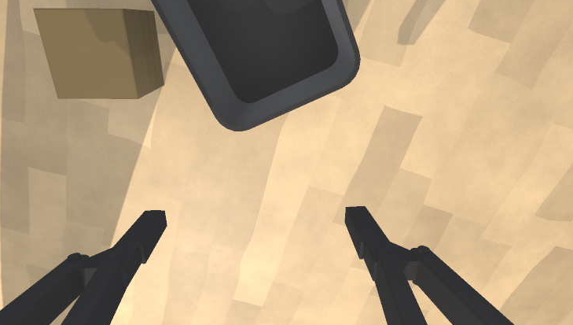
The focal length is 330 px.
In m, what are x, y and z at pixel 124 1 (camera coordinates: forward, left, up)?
(0.212, 0.104, 0.102)

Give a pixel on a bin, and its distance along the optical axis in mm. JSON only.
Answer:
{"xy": [259, 45], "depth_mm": 220}

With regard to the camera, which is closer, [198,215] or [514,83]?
[514,83]

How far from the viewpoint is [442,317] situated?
1.046ft

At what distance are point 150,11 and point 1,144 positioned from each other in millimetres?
162

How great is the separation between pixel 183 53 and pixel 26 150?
178 millimetres

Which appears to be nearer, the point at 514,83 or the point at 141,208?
the point at 514,83

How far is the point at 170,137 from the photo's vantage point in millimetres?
247

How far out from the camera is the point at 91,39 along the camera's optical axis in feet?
0.58

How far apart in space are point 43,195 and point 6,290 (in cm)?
12.4

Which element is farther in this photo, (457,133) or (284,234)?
(284,234)

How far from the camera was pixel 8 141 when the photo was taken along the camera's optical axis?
248 millimetres

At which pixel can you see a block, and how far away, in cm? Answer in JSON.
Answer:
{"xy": [101, 52], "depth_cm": 17.9}

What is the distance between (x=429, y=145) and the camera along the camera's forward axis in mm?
250

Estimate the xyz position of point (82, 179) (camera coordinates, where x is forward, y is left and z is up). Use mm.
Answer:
(260, 164, -13)

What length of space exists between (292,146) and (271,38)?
0.253 ft

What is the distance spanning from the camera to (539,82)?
233mm

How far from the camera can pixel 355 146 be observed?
0.822 ft

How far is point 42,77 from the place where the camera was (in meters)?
0.23
